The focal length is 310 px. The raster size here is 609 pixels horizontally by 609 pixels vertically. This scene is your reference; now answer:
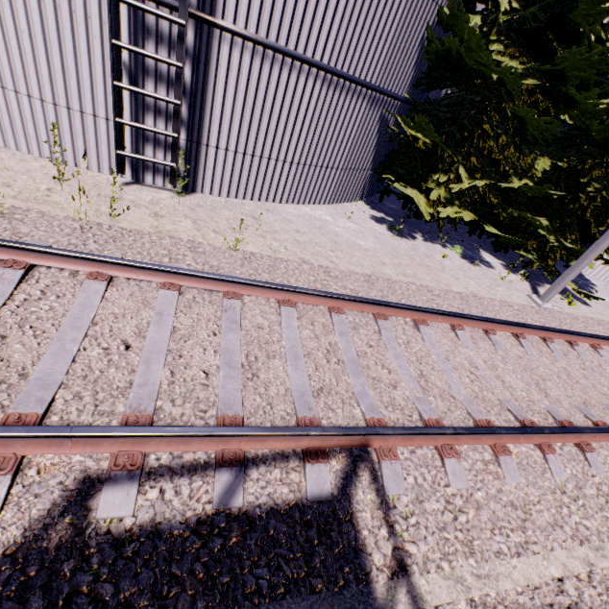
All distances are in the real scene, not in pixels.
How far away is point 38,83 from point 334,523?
730 centimetres

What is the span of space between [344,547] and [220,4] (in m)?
7.08

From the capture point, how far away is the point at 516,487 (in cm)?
338

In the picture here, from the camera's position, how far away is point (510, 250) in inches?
435

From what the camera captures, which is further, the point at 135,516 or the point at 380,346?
the point at 380,346

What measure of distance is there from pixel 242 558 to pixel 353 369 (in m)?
2.21

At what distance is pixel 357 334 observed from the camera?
174 inches

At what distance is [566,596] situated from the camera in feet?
8.99

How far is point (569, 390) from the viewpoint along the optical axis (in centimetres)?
511

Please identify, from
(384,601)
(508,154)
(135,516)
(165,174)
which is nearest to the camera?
(135,516)

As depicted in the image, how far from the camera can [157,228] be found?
5058mm

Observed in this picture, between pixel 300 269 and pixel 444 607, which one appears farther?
pixel 300 269

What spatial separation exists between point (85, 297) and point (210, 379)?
1.68 m

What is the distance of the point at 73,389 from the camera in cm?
262

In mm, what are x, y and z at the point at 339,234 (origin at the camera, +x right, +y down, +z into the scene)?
(821, -1635, 7226)

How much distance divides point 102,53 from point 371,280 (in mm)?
5690

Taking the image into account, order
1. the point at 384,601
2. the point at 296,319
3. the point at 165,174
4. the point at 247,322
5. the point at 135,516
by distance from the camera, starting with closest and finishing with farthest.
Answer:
the point at 135,516
the point at 384,601
the point at 247,322
the point at 296,319
the point at 165,174

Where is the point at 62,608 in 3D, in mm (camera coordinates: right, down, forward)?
(-1423, 1790, 1804)

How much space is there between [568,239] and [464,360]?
772cm

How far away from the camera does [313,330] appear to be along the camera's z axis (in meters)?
4.18

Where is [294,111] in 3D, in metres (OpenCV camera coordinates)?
(-0.20, -3.87, 6.18)

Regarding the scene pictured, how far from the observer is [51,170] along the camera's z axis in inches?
210

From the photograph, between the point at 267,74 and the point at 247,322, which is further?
the point at 267,74
